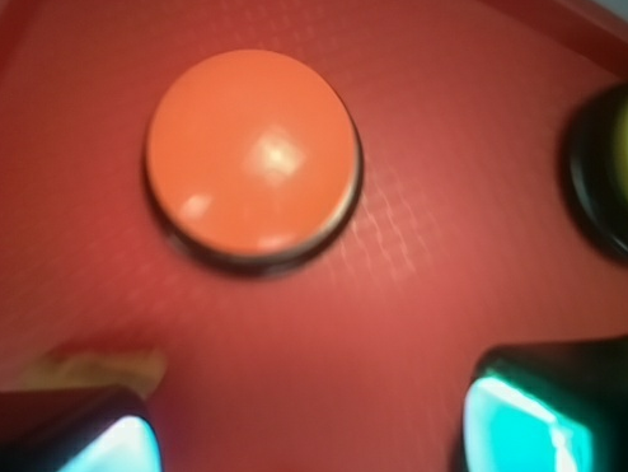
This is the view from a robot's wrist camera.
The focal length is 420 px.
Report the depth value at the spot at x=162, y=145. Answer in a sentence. The distance from the camera to the spot at x=162, y=145 comes out to 141 mm.
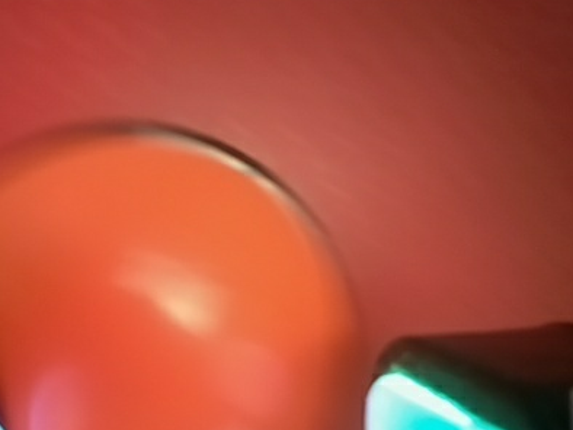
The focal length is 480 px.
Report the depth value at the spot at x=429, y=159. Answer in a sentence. The distance from the camera to the spot at x=429, y=159 comes out to 120 mm.
